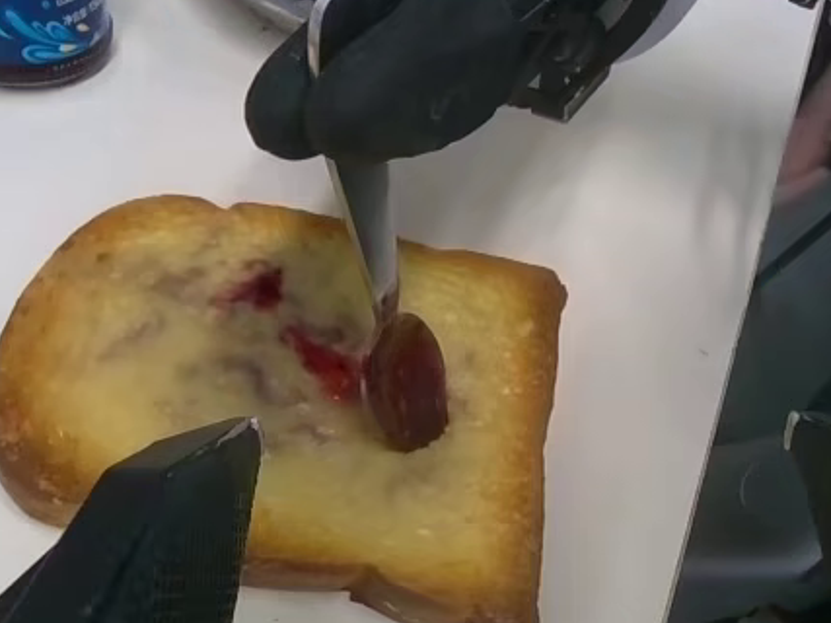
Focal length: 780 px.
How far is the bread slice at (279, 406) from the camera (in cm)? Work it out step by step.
True size ≈ 13.8 cm
Endpoints: (0, 340), (542, 468)
Size in pixels = √((542 - 0)² + (468 - 340)²) = 557 px
Depth = focal length · true size / size in pixels = 780 · 13.8 / 557 = 19.3 cm
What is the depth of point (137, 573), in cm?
6.5
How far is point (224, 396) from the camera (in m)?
0.189
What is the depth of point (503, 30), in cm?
12.8
